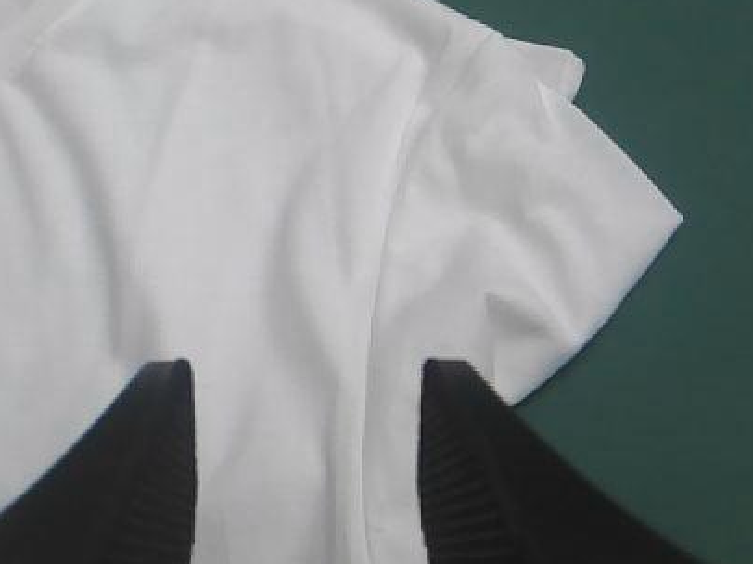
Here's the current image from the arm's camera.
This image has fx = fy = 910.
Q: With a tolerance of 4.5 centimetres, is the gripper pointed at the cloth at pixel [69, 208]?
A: No
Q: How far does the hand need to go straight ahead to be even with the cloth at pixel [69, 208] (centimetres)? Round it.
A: That'd be 22 centimetres.
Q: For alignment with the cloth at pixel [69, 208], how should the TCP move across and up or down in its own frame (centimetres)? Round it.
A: You'd move 8 centimetres to the left and 6 centimetres down.
